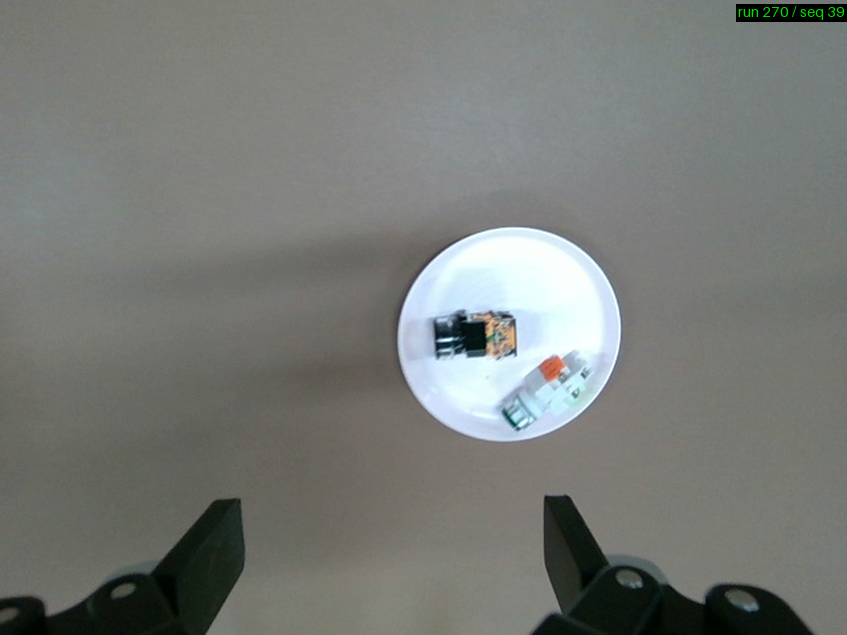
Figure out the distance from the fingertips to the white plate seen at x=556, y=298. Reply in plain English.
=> The white plate seen at x=556, y=298 is 0.302 metres away.
